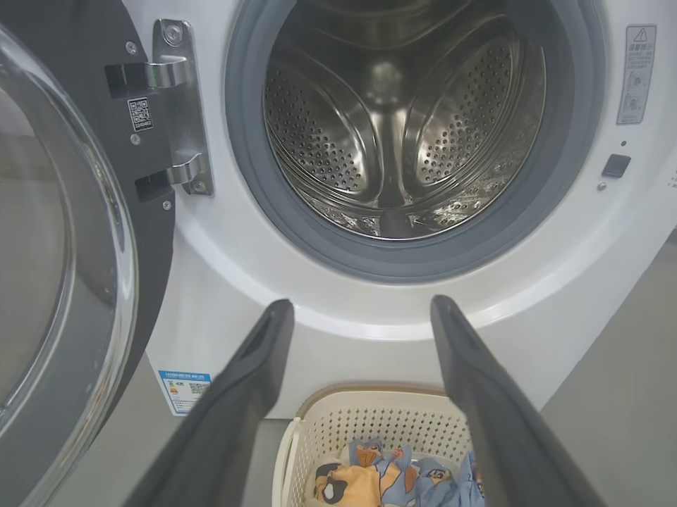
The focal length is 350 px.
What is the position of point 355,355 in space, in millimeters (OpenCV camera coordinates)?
(21, 127, 441)

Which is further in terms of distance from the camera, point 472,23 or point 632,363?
point 632,363

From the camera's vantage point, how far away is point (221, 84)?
25.9 cm

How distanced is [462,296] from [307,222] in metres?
0.201

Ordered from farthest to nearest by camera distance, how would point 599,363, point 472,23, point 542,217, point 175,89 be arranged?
point 599,363
point 472,23
point 542,217
point 175,89

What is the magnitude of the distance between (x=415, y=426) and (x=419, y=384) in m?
0.067

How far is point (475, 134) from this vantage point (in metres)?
0.574

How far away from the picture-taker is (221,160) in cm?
29.7

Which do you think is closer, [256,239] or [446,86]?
[256,239]

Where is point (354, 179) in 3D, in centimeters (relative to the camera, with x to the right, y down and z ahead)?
(2.7, -13.0, 61.0)

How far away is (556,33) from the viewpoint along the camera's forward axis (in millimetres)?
245

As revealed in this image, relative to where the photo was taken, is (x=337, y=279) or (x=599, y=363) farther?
(x=599, y=363)

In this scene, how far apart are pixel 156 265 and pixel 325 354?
0.763 ft

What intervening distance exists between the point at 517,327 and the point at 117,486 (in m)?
0.542

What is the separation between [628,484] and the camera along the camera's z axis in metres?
0.485

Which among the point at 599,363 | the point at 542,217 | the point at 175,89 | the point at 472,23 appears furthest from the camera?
the point at 599,363

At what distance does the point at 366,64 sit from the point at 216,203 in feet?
1.101

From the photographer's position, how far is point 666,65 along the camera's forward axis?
247mm

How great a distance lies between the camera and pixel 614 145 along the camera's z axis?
11.45 inches

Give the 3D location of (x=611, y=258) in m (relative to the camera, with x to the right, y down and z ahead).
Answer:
(0.292, 0.005, 0.350)

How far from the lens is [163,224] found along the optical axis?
27.9 cm

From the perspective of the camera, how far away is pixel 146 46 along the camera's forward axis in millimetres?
235

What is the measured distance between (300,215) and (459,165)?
375 mm
